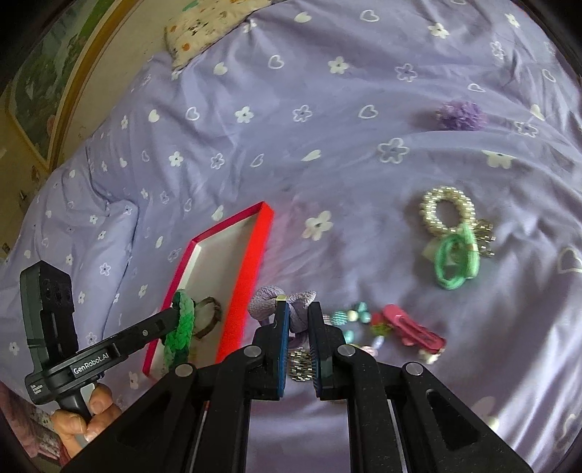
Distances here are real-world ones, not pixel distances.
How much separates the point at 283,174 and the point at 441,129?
0.881ft

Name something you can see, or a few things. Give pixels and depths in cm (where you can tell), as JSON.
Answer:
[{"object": "pearl scrunchie", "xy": [447, 211], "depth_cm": 17.7}, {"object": "silver chain", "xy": [299, 364]}, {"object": "purple pompom", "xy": [460, 114], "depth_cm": 19.9}, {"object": "lilac bow hair tie", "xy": [299, 312]}, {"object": "tray", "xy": [251, 262], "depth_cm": 26.8}, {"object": "lilac flowered bedspread", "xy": [327, 127], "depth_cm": 37.6}]

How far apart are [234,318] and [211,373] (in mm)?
161

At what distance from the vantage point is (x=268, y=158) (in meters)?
0.423

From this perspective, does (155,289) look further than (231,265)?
Yes

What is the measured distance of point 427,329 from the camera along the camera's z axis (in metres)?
0.139

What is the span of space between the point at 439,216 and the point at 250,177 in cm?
35.9

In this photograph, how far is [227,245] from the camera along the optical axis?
1.211 ft

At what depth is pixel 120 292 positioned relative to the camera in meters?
0.563

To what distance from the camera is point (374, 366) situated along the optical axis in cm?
6.5

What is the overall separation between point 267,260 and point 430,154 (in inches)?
9.81

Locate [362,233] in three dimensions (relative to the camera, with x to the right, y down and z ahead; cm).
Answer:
(6.9, -1.7, 22.5)

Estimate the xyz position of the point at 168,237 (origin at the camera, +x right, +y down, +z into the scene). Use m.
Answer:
(-0.350, -0.033, 0.543)

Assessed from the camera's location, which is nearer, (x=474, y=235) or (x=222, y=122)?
(x=474, y=235)

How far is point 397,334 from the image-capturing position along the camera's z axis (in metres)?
0.149

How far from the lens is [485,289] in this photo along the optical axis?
4.89 inches

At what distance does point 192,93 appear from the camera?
416 millimetres

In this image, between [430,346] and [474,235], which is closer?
[430,346]
